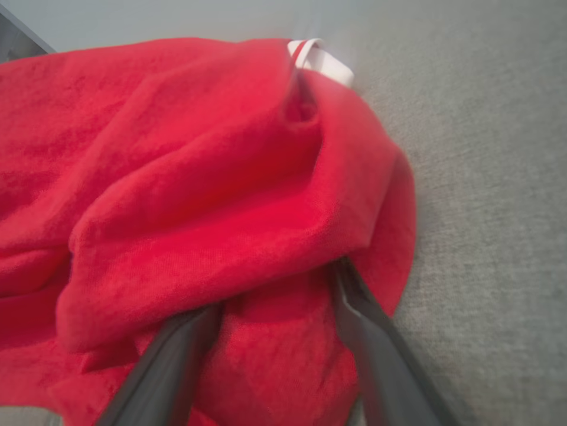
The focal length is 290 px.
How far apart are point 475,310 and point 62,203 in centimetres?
14.1

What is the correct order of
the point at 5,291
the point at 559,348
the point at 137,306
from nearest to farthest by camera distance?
the point at 559,348
the point at 137,306
the point at 5,291

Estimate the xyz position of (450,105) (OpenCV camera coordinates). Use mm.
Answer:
(74, -47, 135)

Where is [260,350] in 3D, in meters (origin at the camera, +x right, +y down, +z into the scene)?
(-0.008, 0.044, 0.091)

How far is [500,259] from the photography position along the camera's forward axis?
8.6 cm

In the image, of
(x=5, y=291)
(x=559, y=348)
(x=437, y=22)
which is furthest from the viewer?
(x=437, y=22)

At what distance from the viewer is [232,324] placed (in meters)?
0.097

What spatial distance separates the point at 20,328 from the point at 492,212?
0.185 metres

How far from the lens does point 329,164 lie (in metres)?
0.095

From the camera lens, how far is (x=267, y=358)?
0.290 feet

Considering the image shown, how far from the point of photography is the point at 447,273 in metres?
0.093

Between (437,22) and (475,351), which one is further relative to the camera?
(437,22)

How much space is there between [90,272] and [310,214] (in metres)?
0.075

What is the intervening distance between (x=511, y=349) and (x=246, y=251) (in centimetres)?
7.7

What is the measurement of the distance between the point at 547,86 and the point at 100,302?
0.174 meters

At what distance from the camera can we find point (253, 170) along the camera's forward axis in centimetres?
10.5

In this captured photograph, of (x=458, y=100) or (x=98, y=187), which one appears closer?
(x=98, y=187)

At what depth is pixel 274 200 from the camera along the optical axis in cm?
10.7

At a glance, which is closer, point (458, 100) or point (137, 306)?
point (137, 306)

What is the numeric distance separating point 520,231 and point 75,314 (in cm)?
13.8

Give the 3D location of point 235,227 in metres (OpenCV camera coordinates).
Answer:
(-0.017, 0.005, 0.101)

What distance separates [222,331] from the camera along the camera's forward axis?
9.7 centimetres

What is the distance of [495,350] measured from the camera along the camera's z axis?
75 mm
